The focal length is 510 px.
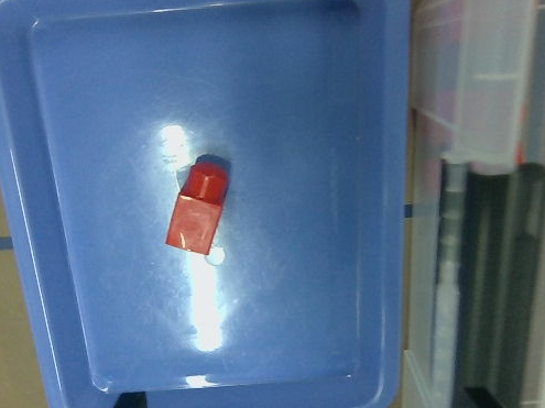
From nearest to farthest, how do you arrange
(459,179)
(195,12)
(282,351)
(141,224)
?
(459,179) < (195,12) < (141,224) < (282,351)

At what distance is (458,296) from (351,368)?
0.220 m

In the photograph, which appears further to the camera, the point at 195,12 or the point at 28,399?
the point at 28,399

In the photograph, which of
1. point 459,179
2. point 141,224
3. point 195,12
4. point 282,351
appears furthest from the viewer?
point 282,351

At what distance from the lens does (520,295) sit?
204 millimetres

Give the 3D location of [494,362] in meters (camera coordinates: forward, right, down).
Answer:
(0.209, 0.091, 0.065)

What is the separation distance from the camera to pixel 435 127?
0.309 meters

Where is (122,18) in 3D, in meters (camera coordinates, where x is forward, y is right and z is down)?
(0.328, -0.096, -0.119)

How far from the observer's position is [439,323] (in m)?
0.219

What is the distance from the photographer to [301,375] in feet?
1.331

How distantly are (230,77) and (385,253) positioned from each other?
158mm

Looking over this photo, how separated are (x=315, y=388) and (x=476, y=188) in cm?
26.4

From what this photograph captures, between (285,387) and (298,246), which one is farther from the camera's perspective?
(285,387)

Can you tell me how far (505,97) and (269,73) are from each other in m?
0.186

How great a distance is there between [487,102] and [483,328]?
0.288ft

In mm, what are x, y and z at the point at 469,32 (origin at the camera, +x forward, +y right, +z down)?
(193, 73, -64)

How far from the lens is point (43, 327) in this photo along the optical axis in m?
0.354

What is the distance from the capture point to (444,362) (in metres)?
0.221

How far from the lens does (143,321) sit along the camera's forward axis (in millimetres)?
388

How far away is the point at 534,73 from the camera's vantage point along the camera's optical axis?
348mm

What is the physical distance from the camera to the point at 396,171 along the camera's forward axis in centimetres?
33.1

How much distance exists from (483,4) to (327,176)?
7.33 inches
